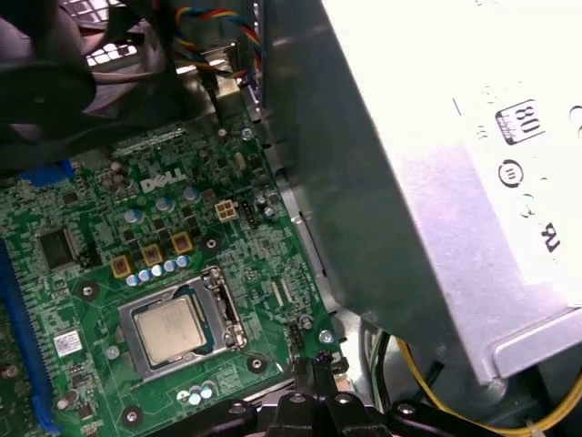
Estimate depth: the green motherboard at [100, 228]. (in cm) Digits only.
21.1
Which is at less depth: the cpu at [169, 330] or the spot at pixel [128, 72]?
spot at pixel [128, 72]
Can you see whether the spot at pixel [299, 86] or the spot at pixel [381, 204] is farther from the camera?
spot at pixel [299, 86]
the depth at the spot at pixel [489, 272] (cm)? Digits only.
8.1
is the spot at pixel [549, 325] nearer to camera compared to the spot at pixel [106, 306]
Yes.
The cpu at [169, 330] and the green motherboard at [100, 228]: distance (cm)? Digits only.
7.3
